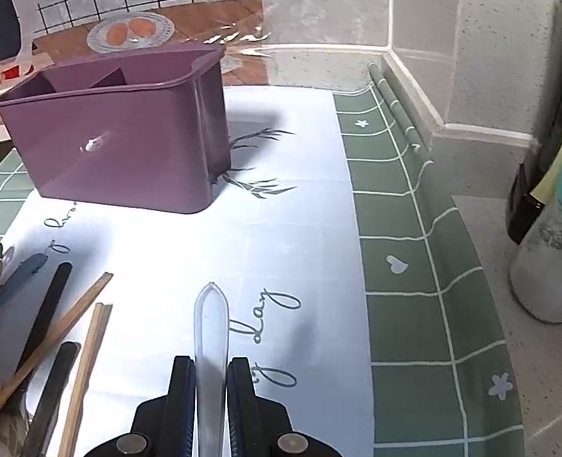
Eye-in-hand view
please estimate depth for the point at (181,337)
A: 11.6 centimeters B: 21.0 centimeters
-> B
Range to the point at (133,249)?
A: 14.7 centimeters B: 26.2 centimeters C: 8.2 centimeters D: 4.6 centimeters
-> B
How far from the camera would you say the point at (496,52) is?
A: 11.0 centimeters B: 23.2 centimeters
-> B
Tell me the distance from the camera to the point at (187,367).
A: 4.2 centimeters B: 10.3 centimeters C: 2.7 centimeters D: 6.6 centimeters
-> B
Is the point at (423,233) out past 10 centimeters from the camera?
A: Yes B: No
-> A
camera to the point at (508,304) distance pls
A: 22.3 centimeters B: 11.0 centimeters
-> A
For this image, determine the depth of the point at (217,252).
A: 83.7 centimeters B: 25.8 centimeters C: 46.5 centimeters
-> B
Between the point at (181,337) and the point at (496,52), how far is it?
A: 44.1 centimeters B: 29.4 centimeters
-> B
